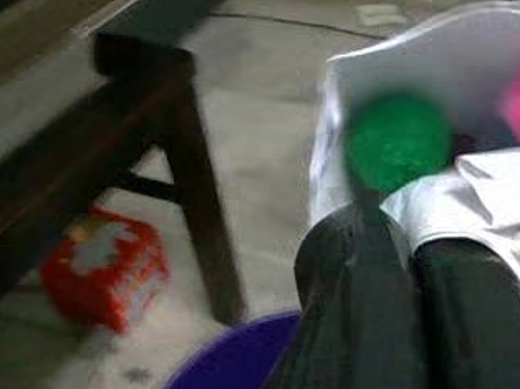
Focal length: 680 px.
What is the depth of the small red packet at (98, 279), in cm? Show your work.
True size ≈ 16.9 cm
Edge pixels: (68, 317), (146, 222)
Apparent size = √((146 - 68)² + (317 - 222)²) = 123 px
Distance = focal length × true size / apparent size = 680 × 16.9 / 123 = 93.4 cm
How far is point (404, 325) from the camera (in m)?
0.066
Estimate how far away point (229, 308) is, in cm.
93.1
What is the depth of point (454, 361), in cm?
6.4
